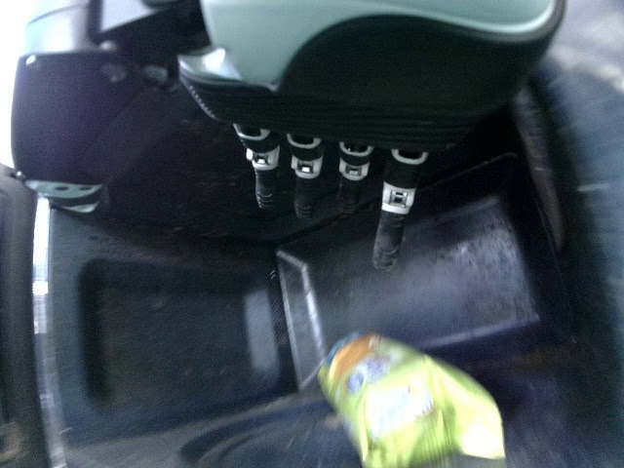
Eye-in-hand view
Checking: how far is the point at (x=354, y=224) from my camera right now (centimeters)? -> 42.2
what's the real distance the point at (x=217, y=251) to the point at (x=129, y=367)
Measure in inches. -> 6.4
